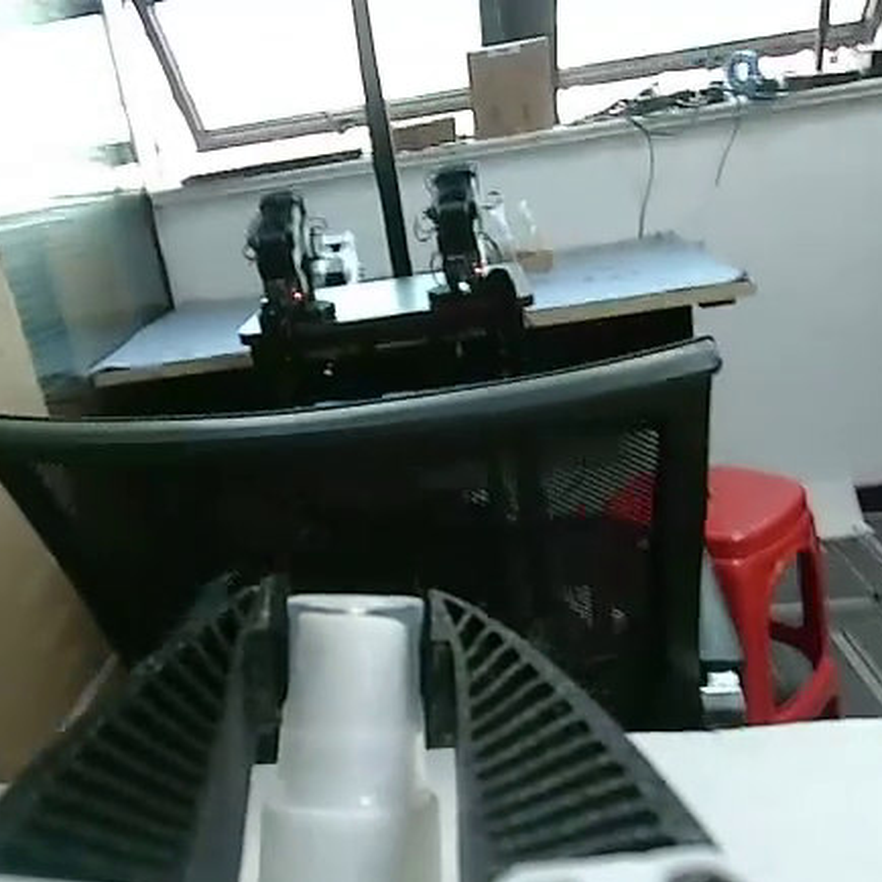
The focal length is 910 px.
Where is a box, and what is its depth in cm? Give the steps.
Position in the image: (515, 100)
Endpoints: (472, 93), (551, 82)
Apparent size = sqrt((551 - 472)^2 + (93 - 82)^2) = 80 px
True size: about 17.5 cm
Distance = focal length * true size / apparent size = 910 * 17.5 / 80 = 199.1 cm
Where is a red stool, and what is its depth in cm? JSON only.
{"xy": [759, 513], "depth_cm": 147.1}
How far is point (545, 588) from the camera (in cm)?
66.4
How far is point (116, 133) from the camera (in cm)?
209.3
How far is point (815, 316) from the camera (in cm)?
219.8
